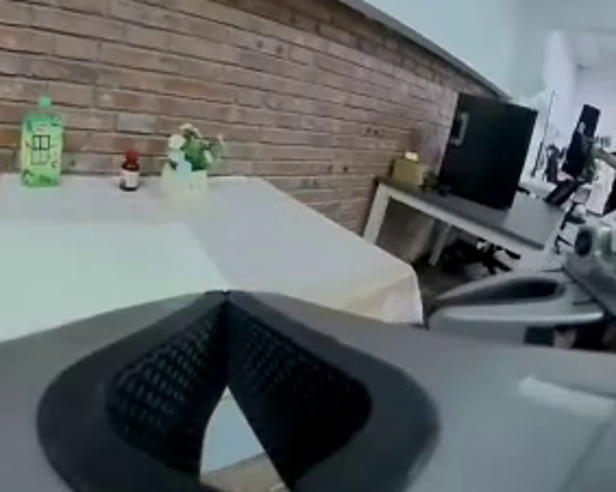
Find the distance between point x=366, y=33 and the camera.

3.9 feet

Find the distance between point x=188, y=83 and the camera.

2.6 feet

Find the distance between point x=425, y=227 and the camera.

8.1 feet

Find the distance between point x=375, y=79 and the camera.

4.5 feet

